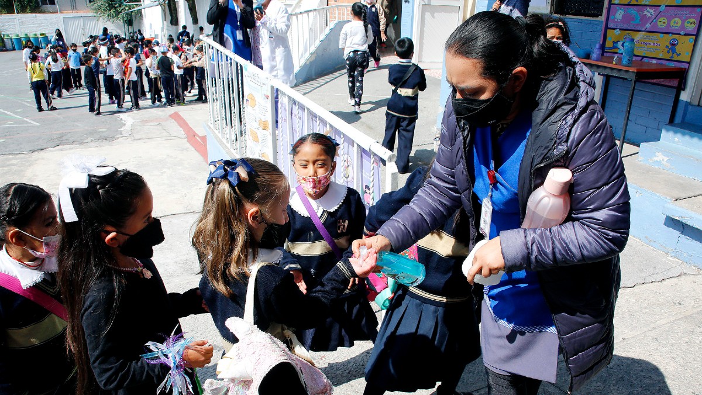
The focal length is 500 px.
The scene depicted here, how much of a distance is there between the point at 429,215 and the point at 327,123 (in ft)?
5.11

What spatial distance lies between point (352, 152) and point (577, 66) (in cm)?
161

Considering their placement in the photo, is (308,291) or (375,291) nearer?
(308,291)

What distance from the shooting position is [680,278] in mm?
3963

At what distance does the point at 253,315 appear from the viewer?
6.10ft

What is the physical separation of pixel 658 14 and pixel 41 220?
6.31m

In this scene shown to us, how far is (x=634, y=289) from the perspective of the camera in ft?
12.6

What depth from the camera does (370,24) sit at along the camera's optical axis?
13539 millimetres

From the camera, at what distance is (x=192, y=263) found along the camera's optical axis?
4590 mm

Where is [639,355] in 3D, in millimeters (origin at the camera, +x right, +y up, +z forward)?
(1783, -975, 3117)

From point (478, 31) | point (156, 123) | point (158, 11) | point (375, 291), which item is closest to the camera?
point (478, 31)

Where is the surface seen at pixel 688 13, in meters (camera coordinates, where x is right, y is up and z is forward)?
(3.57, 1.94, 5.33)

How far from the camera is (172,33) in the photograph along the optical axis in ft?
101

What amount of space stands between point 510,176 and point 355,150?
1.30 meters

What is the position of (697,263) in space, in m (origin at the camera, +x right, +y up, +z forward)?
(2.82, -0.53, 4.12)

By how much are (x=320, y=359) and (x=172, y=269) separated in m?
1.93

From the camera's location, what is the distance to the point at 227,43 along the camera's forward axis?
702 centimetres

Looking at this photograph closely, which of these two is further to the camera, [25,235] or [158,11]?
[158,11]

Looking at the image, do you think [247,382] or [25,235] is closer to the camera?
[247,382]

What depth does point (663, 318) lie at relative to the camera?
11.4 feet

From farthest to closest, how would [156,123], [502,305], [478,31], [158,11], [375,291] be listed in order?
[158,11]
[156,123]
[375,291]
[502,305]
[478,31]

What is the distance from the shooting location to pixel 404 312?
2.46 m

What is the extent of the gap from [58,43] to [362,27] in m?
21.8
